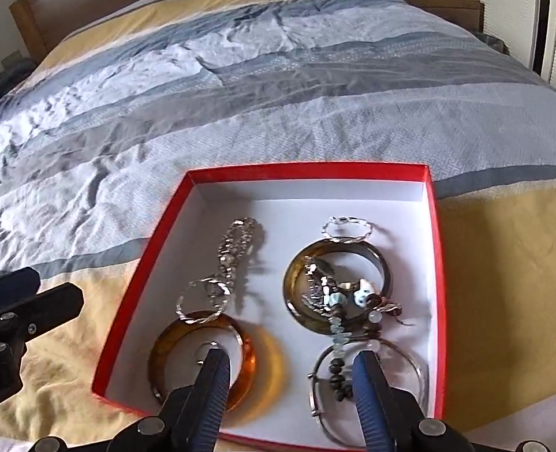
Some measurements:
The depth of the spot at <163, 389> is 20.8 cm.
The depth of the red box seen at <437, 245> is 20.6 cm.
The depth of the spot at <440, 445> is 6.0 cm.
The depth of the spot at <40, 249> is 35.2 cm.
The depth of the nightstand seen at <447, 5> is 128.7 cm.
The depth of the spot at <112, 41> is 117.9 cm.
